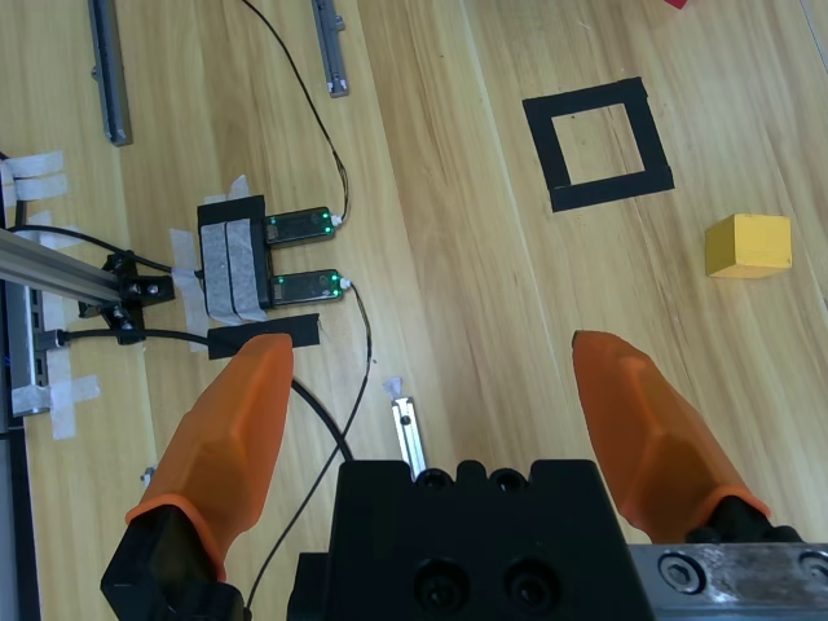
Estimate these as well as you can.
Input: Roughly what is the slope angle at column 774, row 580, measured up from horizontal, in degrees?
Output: 46 deg.
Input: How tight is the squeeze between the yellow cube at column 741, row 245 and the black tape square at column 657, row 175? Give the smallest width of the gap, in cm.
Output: 4.5cm.
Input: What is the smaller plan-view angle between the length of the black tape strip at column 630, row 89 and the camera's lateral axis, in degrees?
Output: 12 deg.
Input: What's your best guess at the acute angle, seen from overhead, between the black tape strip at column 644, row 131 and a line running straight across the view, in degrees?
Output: 77 deg.
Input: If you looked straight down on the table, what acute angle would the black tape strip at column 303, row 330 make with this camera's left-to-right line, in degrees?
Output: 8 deg.
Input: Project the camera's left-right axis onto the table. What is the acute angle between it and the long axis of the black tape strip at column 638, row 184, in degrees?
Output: 12 deg.
